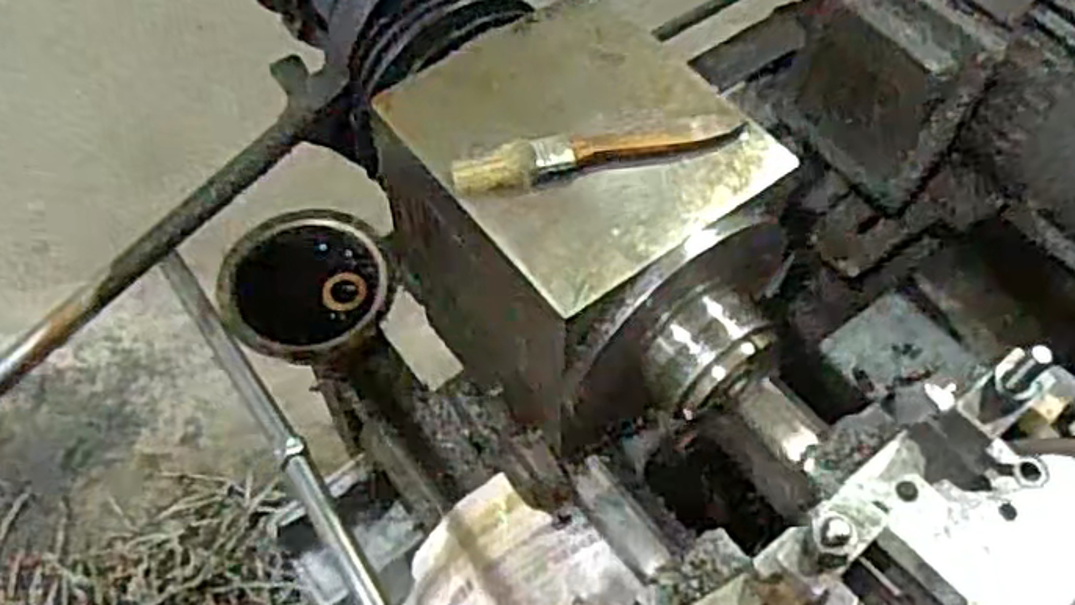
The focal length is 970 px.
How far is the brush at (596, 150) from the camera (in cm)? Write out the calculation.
Edge pixels: (450, 174), (737, 133)
Actual size parallel to the image plane: about 14.7 cm
Size in pixels = sqrt((737 - 450)^2 + (174 - 133)^2) = 290 px
Depth = focal length * actual size / size in pixels = 970 * 14.7 / 290 = 49.2 cm
